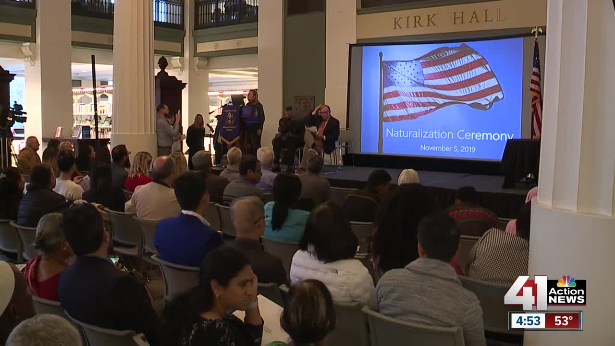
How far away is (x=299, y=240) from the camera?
4.04 meters

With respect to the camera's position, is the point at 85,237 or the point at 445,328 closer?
the point at 445,328

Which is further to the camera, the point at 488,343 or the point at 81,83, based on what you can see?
the point at 81,83

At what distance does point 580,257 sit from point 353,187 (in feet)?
21.4

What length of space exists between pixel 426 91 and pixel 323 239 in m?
8.90

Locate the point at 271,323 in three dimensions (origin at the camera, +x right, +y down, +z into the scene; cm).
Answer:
(-14, 58, 242)

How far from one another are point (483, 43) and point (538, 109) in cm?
211

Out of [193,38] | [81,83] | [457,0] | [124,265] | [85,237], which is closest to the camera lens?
[85,237]

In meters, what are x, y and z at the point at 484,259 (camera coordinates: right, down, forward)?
(0.94, 0.46, 3.32)

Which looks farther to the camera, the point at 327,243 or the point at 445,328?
the point at 327,243

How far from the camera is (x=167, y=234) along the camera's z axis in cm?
350

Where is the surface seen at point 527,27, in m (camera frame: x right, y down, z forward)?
(3.74, -2.47, 10.62)

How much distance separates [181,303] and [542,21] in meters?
9.91

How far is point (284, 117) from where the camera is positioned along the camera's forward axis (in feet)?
36.9

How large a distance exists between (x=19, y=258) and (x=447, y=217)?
3532mm

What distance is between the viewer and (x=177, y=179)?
12.5 feet

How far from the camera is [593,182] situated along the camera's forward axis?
2.46 metres

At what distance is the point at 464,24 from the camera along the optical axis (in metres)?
11.3

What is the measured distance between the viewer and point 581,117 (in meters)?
2.48

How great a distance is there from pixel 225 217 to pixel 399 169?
671 centimetres

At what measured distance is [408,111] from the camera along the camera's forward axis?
459 inches

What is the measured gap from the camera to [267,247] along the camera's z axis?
13.6 feet

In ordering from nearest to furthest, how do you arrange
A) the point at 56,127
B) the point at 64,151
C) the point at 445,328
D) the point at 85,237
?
1. the point at 445,328
2. the point at 85,237
3. the point at 64,151
4. the point at 56,127
